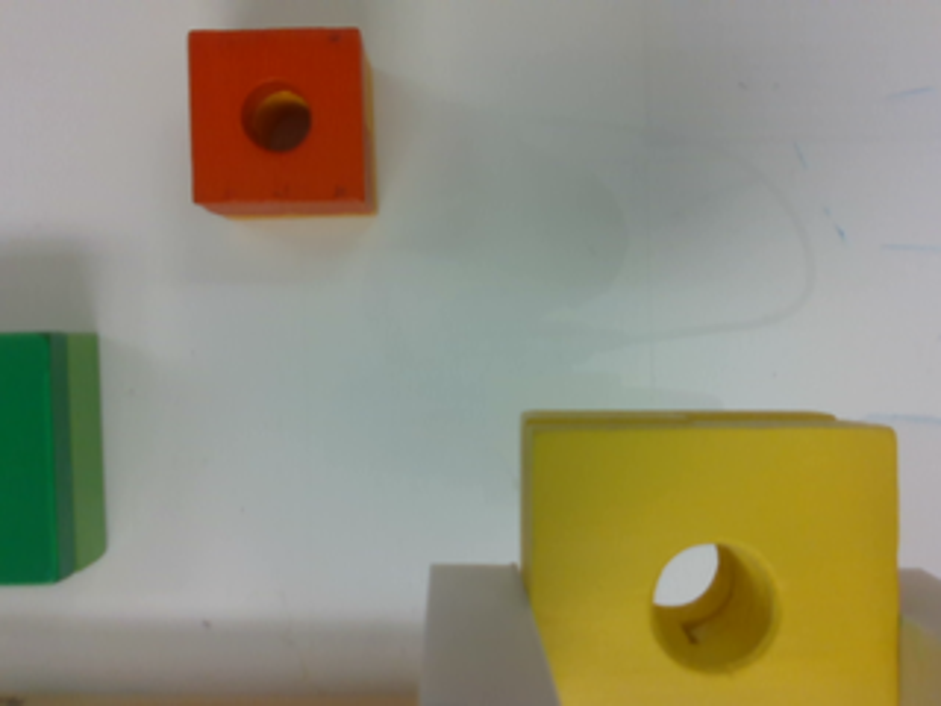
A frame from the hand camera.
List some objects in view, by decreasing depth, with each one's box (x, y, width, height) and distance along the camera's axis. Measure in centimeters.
- orange cube: [188, 29, 188, 189]; 23.2 cm
- green block: [0, 332, 106, 253]; 21.4 cm

